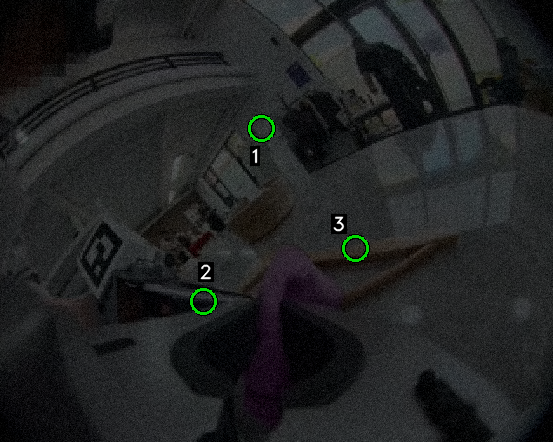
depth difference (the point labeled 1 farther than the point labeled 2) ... 270.1 cm
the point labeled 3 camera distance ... 16.3 cm
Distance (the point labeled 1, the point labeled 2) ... 338.4 cm
